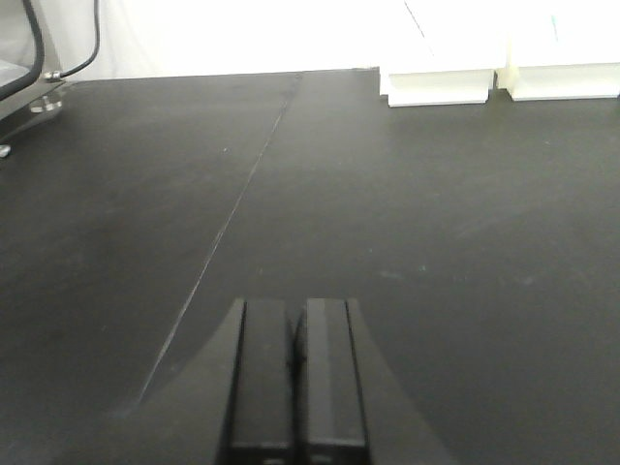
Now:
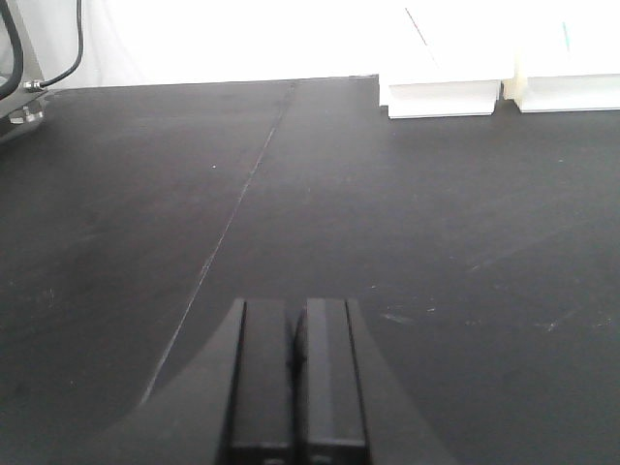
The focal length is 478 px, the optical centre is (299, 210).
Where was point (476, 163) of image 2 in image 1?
[469, 145]
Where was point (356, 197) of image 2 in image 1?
[356, 175]
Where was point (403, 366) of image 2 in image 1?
[395, 312]
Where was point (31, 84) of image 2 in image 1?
[51, 75]
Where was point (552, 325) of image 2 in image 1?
[529, 279]
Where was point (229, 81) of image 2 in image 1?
[237, 74]
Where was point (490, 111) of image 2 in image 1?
[484, 100]
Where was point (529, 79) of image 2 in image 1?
[520, 69]
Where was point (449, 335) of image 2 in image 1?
[436, 288]
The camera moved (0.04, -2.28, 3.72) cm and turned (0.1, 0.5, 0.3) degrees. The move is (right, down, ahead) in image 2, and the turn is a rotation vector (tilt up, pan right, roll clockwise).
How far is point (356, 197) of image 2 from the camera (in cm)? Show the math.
Same point in image 1: (356, 175)
Lens distortion: small
With the camera's turn undone = (356, 175) rotated by (-0.1, -0.5, -0.3) degrees = (352, 176)
Parallax in y = 176 - 197 = -21 px
Pixels from centre = 176 - 210 = -34 px
Depth = (focal length · move down - pixels from centre · move ahead) / parallax = (478 · (-2.28) - (-34) · 3.72) / (-21) = (-1089.84 - (-126.48)) / (-21) = -963.36 / (-21) = 45.9 cm
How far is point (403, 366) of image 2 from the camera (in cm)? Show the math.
Same point in image 1: (395, 312)
Lens distortion: small
With the camera's turn undone = (395, 312) rotated by (-0.1, -0.5, -0.3) degrees = (391, 312)
Parallax in y = 312 - 366 = -54 px
Pixels from centre = 312 - 210 = 102 px
Depth = (focal length · move down - pixels from centre · move ahead) / parallax = (478 · (-2.28) - 102 · 3.72) / (-54) = (-1089.84 - 379.44) / (-54) = -1469.28 / (-54) = 27.2 cm
